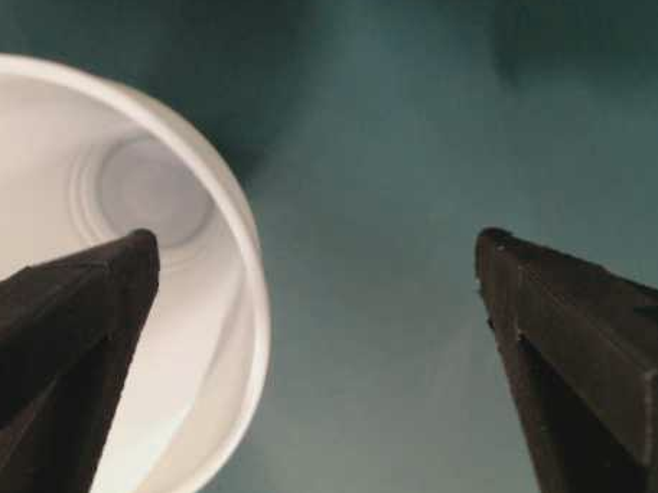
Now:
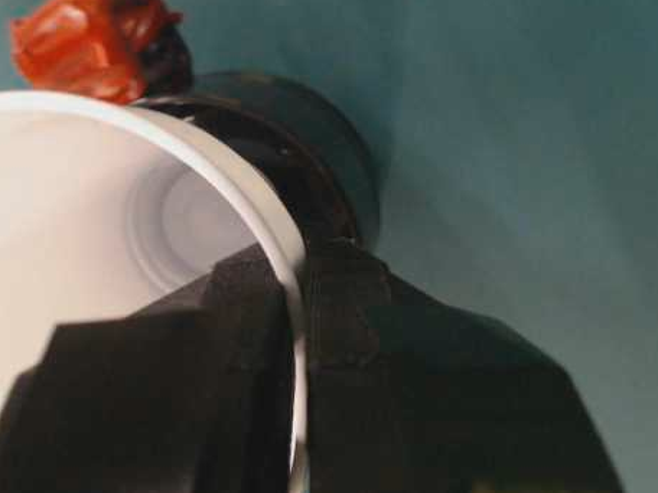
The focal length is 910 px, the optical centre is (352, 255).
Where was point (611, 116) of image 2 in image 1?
out of view
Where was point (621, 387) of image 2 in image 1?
[428, 56]
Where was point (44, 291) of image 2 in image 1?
out of view
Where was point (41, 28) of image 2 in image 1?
out of view
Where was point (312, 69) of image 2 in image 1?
out of view
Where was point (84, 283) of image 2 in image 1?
out of view
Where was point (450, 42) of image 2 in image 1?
out of view
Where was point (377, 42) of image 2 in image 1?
out of view
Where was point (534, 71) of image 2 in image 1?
out of view
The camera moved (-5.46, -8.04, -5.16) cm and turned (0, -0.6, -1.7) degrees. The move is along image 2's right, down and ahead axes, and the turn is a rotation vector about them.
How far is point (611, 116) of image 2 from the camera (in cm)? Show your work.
Match in image 1: out of view, so can't triangulate
Depth by eye ≈ 23.0 cm
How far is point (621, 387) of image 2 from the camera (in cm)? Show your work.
Match in image 1: (428, 56)
Lens distortion: small
With the camera's turn undone = (428, 56) rotated by (0, 0.6, 1.7) degrees = (443, 58)
Disparity in y = 58 - 387 = -329 px
Pixels from centre = 58 - 255 = -197 px
Depth = (focal length · move down - pixels from centre · move ahead) / disparity = (910 · (-8.04) - (-197) · (-5.16)) / (-329) = (-7316.4 - 1016.52) / (-329) = -8332.92 / (-329) = 25.3 cm
